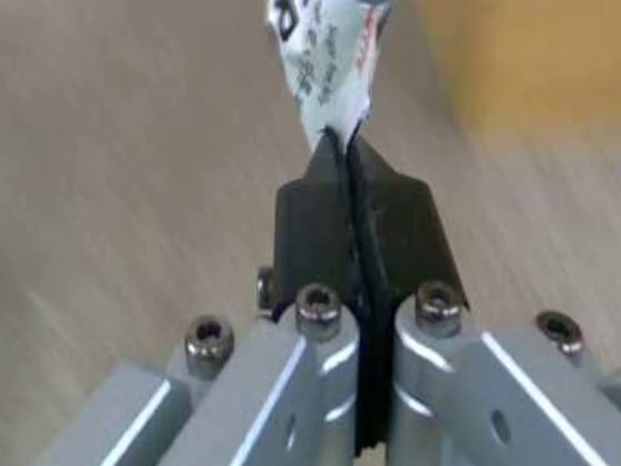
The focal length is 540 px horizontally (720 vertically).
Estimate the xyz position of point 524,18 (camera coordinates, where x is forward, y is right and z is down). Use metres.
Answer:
(0.407, 0.164, -0.124)

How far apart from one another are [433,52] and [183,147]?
0.805ft

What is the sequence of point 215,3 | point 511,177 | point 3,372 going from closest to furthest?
point 3,372, point 511,177, point 215,3

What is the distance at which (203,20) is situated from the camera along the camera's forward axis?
22.42 inches

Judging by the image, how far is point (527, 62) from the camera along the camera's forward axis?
1.401 feet

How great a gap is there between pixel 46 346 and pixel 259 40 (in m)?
0.307

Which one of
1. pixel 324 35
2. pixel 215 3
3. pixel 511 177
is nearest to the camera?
pixel 324 35

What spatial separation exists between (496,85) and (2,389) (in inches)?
15.43

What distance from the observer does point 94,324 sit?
1.183 ft

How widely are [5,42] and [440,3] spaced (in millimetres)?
445

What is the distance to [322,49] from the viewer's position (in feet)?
0.461

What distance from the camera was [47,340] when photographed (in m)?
0.350

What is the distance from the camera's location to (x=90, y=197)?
42.3 centimetres

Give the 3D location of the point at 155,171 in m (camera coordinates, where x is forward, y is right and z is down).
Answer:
(0.441, -0.129, -0.039)

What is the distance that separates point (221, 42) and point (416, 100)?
20.7 centimetres

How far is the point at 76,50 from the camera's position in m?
0.540

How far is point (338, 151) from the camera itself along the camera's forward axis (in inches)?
5.49

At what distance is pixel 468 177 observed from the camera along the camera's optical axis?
0.434 metres

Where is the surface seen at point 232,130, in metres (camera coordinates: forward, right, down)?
(0.469, -0.069, -0.068)

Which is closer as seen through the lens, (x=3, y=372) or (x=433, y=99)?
(x=3, y=372)

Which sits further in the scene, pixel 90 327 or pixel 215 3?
pixel 215 3

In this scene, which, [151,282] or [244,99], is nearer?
[151,282]

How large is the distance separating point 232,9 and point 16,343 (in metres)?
0.353
